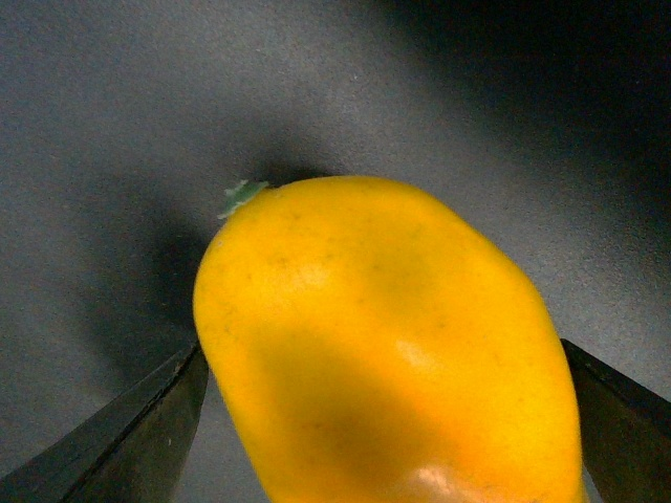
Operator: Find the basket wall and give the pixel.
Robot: I don't see the basket wall anywhere in the frame.
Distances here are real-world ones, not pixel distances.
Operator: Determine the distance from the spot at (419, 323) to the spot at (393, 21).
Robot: approx. 71 millimetres
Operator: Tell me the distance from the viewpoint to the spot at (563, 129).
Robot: approx. 109 millimetres
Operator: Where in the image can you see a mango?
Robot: (387, 346)
